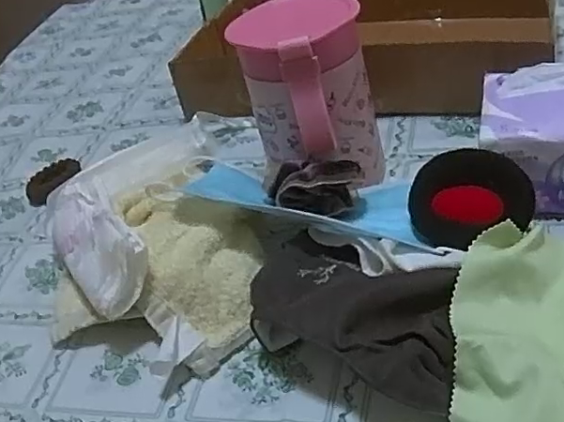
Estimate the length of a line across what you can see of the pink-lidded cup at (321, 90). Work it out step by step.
Actual span ≈ 8.2 cm
Edge pixels: (251, 101), (368, 83)
Apparent span = √((368 - 251)² + (101 - 83)²) = 118 px
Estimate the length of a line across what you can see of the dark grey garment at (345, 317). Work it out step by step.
Actual span ≈ 11.8 cm
Edge pixels: (251, 296), (454, 343)
Apparent span = √((454 - 251)² + (343 - 296)²) = 208 px
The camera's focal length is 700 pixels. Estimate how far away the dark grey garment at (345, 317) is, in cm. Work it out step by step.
Distance from the camera = focal length × actual span / apparent span = 700 × 11.8 / 208 = 39.7 cm
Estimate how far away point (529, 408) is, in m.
0.338
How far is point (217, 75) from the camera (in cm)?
59.4
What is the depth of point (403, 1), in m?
0.709
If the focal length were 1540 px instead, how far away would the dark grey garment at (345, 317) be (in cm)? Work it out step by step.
Distance from the camera = focal length × actual span / apparent span = 1540 × 11.8 / 208 = 87.4 cm
